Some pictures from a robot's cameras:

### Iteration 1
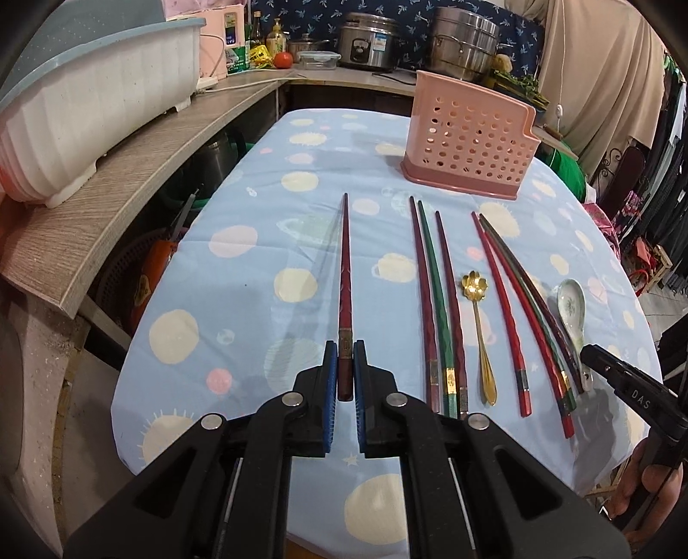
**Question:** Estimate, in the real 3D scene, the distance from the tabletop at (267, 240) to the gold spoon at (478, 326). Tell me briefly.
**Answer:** They're about 20.3 cm apart.


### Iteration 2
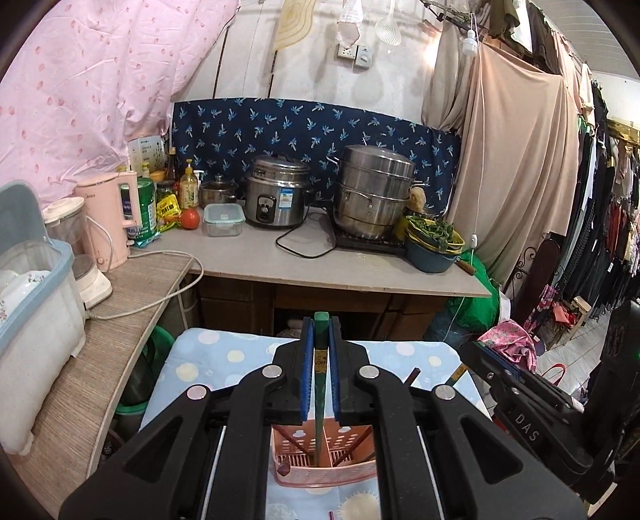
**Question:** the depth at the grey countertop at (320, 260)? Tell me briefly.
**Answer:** Depth: 79.8 cm.

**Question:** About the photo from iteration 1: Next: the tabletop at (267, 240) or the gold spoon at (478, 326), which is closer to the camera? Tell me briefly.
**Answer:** The gold spoon, I think.

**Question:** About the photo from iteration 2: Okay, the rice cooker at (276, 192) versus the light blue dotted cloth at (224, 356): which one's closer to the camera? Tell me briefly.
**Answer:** The light blue dotted cloth.


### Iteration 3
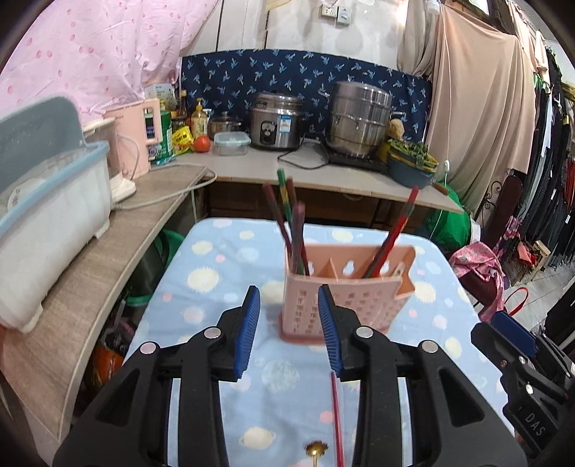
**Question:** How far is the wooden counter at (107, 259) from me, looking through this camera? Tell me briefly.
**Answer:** Estimated at 30.3 cm.


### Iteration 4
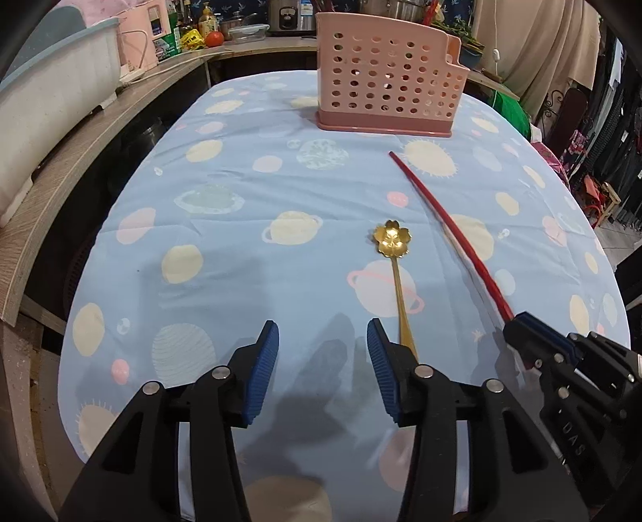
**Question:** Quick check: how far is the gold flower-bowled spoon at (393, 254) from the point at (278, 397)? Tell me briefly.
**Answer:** The distance is about 12.1 cm.

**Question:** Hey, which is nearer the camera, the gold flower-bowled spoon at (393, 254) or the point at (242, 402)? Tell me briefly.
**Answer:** The point at (242, 402) is in front.


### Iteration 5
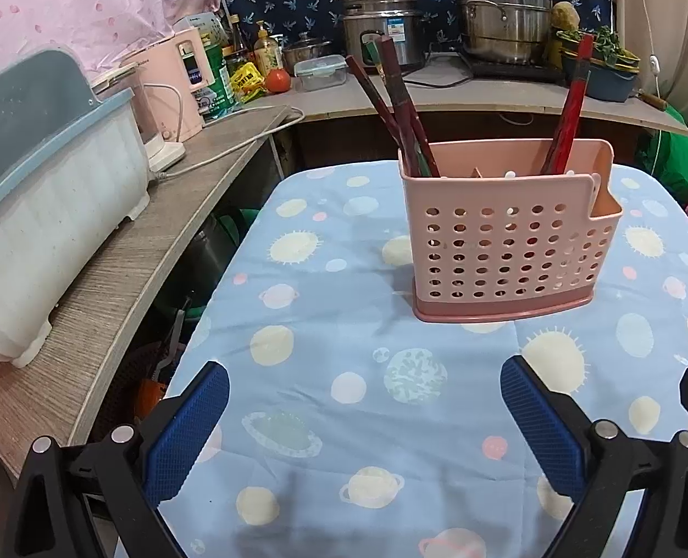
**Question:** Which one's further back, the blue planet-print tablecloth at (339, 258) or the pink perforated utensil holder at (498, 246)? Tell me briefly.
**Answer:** Farther: the blue planet-print tablecloth

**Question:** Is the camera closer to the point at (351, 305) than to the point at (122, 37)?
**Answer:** Yes

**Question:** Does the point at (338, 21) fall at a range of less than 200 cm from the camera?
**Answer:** Yes

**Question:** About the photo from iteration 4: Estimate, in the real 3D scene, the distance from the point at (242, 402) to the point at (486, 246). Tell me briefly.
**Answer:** The distance is about 21.0 cm.

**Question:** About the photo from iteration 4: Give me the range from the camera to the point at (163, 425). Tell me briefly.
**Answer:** It's 5.2 cm away.

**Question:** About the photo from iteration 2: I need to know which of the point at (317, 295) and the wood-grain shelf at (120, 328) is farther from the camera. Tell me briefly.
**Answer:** It would be the point at (317, 295).

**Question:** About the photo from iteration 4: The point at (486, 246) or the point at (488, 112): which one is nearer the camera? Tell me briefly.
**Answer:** It looks like the point at (486, 246) is nearer.

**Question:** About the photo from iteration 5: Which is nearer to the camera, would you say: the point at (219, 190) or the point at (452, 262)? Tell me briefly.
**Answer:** That would be the point at (452, 262).

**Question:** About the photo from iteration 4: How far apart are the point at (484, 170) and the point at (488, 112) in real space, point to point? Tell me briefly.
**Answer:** Close to 33.0 cm.

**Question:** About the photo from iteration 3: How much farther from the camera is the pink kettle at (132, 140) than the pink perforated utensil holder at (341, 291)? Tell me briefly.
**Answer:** By about 21.9 cm.

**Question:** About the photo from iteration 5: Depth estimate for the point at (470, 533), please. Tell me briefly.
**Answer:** 17.0 cm or so.

